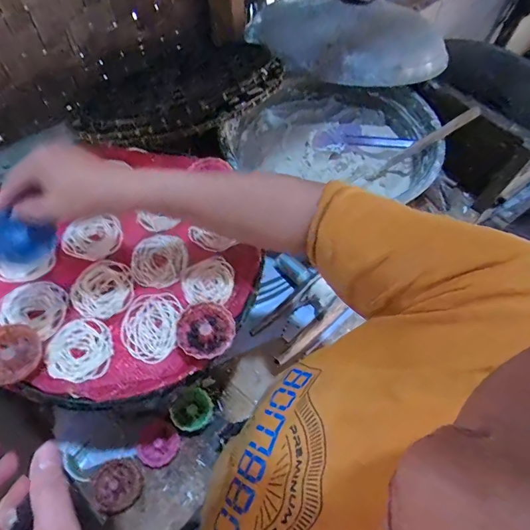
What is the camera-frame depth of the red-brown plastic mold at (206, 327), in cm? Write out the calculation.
Edges: (176, 331), (236, 331)
Actual size parallel to the image plane ≈ 6.6 cm
Size in pixels = 236 − 176 = 60 px
Focal length ≈ 370 px
Depth = focal length × actual size / size in pixels = 370 × 6.6 / 60 = 40.7 cm
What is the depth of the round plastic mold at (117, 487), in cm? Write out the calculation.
Edges: (117, 459), (117, 514)
Actual size parallel to the image plane ≈ 8.0 cm
Size in pixels = 514 − 459 = 55 px
Depth = focal length × actual size / size in pixels = 370 × 8.0 / 55 = 53.8 cm
